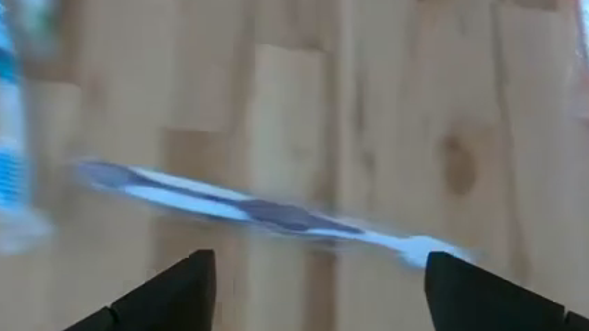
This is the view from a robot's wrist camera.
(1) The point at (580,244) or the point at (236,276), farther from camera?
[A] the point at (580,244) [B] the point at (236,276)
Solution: A
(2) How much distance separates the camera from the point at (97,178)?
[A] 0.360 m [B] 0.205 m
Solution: B
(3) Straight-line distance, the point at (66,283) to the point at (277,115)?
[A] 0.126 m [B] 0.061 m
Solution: A
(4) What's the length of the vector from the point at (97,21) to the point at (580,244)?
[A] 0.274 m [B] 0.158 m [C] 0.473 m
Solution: A
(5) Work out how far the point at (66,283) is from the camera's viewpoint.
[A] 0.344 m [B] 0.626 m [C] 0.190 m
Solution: C
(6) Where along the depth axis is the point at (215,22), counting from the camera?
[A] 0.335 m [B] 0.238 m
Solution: B
